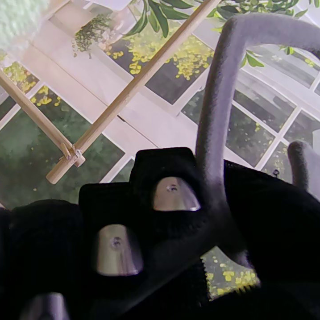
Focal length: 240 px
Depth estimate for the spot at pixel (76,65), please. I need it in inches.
The spot at pixel (76,65) is at a depth of 17.8 inches.
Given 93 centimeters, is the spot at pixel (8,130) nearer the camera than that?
Yes.
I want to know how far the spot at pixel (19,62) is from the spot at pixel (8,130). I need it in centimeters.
The distance from the spot at pixel (19,62) to the spot at pixel (8,130) is 13.8 centimeters.
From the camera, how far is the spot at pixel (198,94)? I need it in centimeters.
The spot at pixel (198,94) is at a depth of 50.0 centimeters.
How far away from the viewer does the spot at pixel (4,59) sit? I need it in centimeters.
The estimated depth of the spot at pixel (4,59) from the camera is 42.3 centimeters.
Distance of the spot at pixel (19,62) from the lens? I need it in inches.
Seen from the camera, the spot at pixel (19,62) lies at a depth of 16.8 inches.
